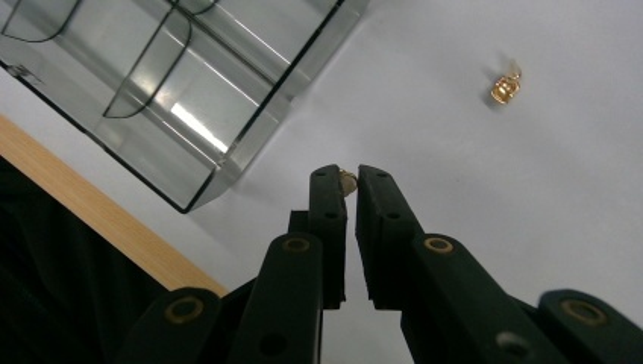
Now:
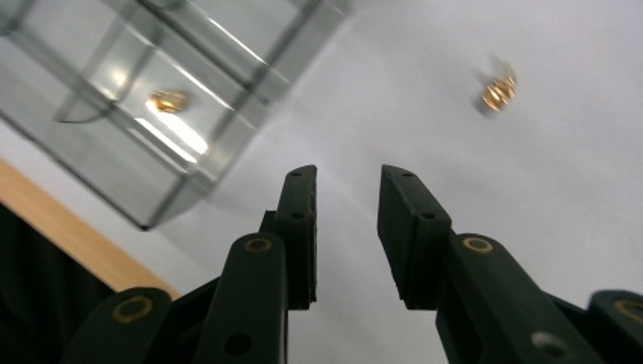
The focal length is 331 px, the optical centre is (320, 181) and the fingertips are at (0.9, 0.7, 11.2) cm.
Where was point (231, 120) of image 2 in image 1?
[257, 115]
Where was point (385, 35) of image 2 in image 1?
[399, 34]
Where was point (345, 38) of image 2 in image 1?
[360, 37]
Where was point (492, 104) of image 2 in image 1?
[499, 98]
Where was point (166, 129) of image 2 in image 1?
[197, 123]
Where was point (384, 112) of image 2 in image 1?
[396, 107]
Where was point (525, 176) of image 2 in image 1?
[529, 166]
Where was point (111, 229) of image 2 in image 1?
[146, 215]
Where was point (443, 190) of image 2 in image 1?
[453, 179]
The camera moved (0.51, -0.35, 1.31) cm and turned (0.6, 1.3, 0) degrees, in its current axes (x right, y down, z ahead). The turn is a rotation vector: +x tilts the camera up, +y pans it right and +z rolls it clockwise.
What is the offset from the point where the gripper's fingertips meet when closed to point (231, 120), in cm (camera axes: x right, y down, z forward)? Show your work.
In image 1: (257, 115)
Lens distortion: small
Corrected for the turn = (257, 115) rotated by (-0.6, -1.3, 0) degrees = (249, 118)
Parallax in x = 249 - 231 = 18 px
Pixels from centre = 249 - 320 = -71 px
Depth = (focal length * move right - pixels from centre * move ahead) / parallax = (331 * 0.51 - (-71) * 1.31) / 18 = (168.81 - (-93.01)) / 18 = 261.82 / 18 = 14.5 cm
Right of the camera = (x - centre x) * depth / focal length = (231 - 320) * 14.5 / 331 = -3.9 cm
Down from the camera = (y - centre y) * depth / focal length = (120 - 181) * 14.5 / 331 = -2.7 cm
Offset = (right, down, depth) - fingertips = (-3.9, -2.7, 14.5) - (0.9, 0.7, 11.2) = (-4.8, -3.4, 3.3) cm
Between the fingers? no
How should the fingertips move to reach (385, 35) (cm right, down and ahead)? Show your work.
In image 1: (399, 34)
Lens distortion: small
Corrected for the turn = (399, 34) rotated by (-0.6, -1.3, 0) degrees = (391, 39)
Parallax in x = 391 - 385 = 6 px, too small to triangulate
Estimated depth ≈ 14.1 cm
Right of the camera = (x - centre x) * depth / focal length = (385 - 320) * 14.1 / 331 = 2.8 cm
Down from the camera = (y - centre y) * depth / focal length = (35 - 181) * 14.1 / 331 = -6.2 cm
Offset = (right, down, depth) - fingertips = (2.8, -6.2, 14.1) - (0.9, 0.7, 11.2) = (1.9, -6.9, 2.9) cm
Between the fingers? no
